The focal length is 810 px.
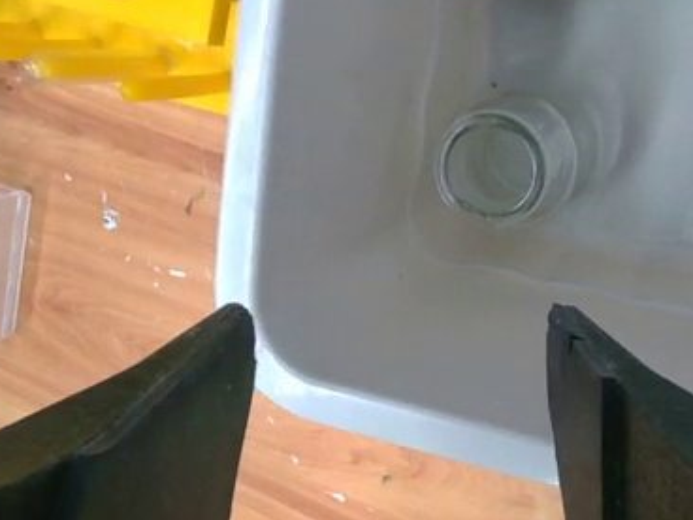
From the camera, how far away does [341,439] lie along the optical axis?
37.1 centimetres

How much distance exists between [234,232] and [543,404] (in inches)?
3.40

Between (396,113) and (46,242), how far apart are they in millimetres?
225

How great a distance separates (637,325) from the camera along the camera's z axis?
0.831ft

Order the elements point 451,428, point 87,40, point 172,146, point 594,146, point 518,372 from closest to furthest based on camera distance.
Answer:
point 451,428, point 518,372, point 594,146, point 87,40, point 172,146

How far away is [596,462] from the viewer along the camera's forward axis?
0.101 metres

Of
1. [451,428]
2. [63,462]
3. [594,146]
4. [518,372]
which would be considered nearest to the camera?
[63,462]

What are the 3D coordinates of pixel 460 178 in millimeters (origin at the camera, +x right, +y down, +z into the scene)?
(35, -25, 243)

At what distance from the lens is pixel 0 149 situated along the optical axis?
404 millimetres

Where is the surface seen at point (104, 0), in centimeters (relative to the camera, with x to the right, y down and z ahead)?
(-7.5, -8.2, 25.9)

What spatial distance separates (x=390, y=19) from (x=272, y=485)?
24.0 cm

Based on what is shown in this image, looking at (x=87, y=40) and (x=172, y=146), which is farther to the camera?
(x=172, y=146)

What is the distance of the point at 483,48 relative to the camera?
11.97 inches

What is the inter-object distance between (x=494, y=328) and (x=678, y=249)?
10.5cm

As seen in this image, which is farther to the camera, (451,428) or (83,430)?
(451,428)

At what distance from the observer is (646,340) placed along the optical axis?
0.801 feet

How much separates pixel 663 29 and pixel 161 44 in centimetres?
19.6

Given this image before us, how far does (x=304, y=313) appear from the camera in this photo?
0.214 meters

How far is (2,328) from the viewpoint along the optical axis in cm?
42.3

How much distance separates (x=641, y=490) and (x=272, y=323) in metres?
0.134

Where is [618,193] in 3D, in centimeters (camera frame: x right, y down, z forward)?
(10.5, -2.6, 30.1)

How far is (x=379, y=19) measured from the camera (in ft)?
0.742

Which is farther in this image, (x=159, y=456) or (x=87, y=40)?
(x=87, y=40)
